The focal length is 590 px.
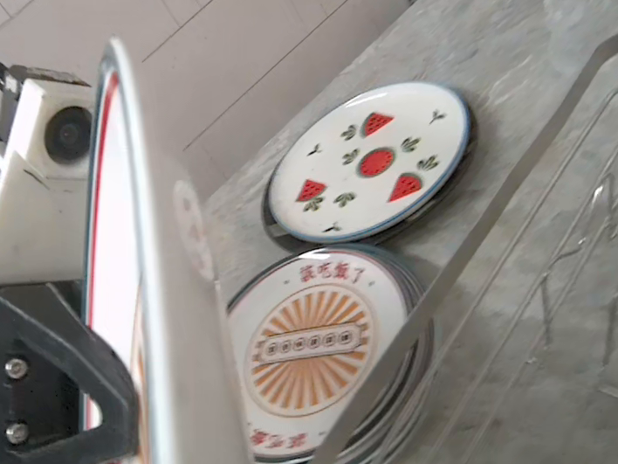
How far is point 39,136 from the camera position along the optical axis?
0.675ft

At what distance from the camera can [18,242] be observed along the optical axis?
21.1 centimetres

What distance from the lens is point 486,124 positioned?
594mm

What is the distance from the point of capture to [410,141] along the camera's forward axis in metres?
0.594

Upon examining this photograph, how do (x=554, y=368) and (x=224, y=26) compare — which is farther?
(x=224, y=26)

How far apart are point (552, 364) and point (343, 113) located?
0.359 meters

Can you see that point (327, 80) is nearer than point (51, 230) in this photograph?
No

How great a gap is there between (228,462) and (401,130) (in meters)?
0.558

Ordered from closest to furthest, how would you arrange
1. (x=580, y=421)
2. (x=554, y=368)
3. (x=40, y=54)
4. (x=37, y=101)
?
(x=37, y=101), (x=580, y=421), (x=554, y=368), (x=40, y=54)

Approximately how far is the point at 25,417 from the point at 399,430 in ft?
0.828

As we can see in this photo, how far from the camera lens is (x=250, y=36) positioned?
78.5cm

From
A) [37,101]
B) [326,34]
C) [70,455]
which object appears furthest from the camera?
[326,34]

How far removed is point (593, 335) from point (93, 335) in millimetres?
335

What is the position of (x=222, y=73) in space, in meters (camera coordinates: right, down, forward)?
(-0.123, -0.198, 0.778)

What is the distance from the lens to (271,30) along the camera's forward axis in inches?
31.41

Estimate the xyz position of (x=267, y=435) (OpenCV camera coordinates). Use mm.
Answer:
(-33, 135, 424)

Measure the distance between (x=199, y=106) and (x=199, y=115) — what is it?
0.012 m

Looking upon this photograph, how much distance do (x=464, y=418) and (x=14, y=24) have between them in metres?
0.595

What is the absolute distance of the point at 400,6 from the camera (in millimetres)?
897

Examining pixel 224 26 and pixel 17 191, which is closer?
pixel 17 191

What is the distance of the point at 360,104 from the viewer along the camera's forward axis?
2.198 ft

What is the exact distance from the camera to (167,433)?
7.2 centimetres

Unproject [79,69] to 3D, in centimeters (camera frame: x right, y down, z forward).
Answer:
(-28.5, -18.5, 67.9)
